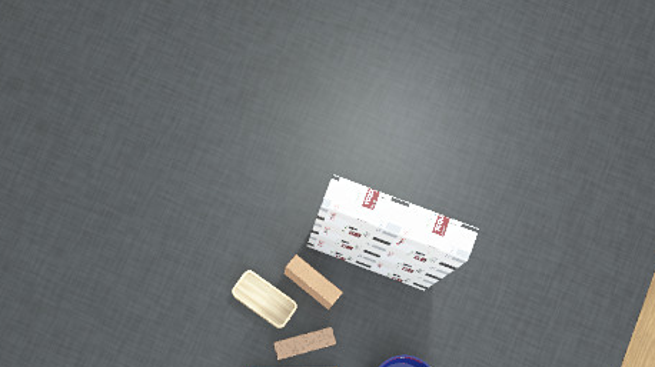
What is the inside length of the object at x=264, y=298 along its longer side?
7cm.

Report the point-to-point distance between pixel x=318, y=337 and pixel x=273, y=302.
7cm.

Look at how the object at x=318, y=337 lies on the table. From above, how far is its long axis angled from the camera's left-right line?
16°.

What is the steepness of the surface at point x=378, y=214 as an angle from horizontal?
0°.

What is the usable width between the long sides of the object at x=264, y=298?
3cm.

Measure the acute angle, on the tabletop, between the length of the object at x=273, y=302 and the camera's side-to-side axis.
35°.

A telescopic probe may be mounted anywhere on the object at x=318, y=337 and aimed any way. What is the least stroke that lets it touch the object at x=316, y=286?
2cm.

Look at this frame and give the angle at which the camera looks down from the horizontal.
74°.

